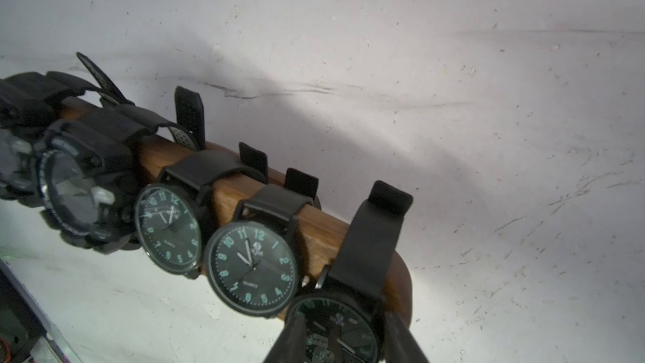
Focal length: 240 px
Determine how far the end effector tips are from the watch dial at (342, 341). Measure in centimeters. Reply in plain English.
=> Roughly 0.6 cm.
What forward distance along the tool axis separates the fingertips from the black watch at (174, 220)? Measure in centimeters. Reply in plain English.
=> 1.9 cm.
Say the move that gets the fingers lined up with the black watch at (174, 220). Measure in centimeters. Reply in plain English.
=> Roughly 6.8 cm to the left and 3.4 cm up.
